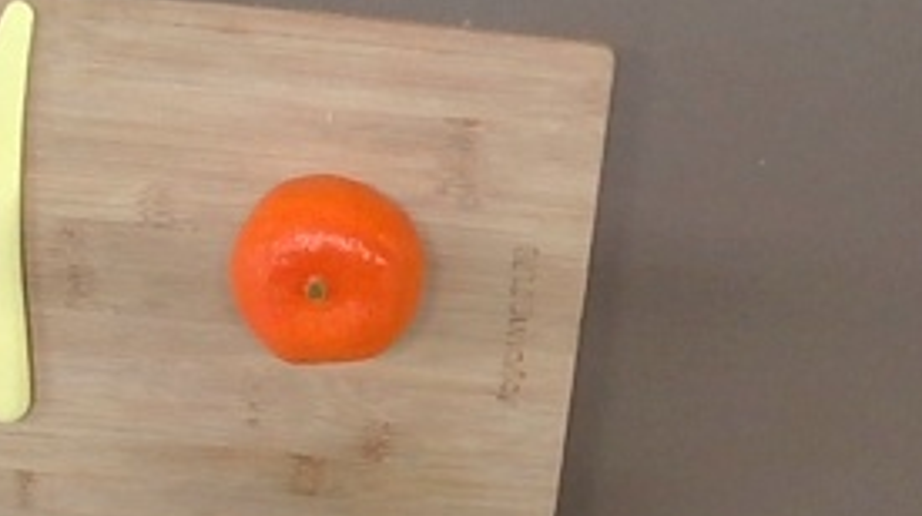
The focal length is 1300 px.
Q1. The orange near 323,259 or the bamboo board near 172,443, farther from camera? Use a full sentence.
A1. For the orange near 323,259 versus the bamboo board near 172,443, the deeper object is the bamboo board.

